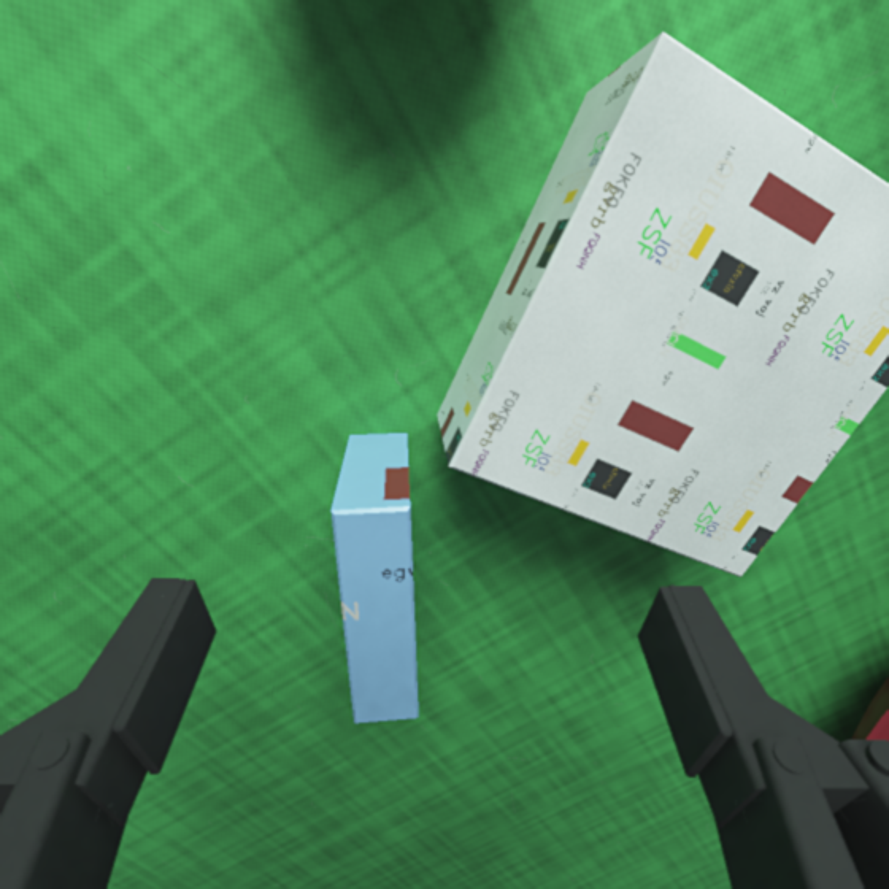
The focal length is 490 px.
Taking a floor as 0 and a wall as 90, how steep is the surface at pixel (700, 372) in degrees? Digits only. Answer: 0
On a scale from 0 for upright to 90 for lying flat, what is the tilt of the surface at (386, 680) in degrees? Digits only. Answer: 90
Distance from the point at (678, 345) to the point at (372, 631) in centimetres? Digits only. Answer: 11
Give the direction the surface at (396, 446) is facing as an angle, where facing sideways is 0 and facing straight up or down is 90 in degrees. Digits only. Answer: 0
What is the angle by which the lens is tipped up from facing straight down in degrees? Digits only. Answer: 23
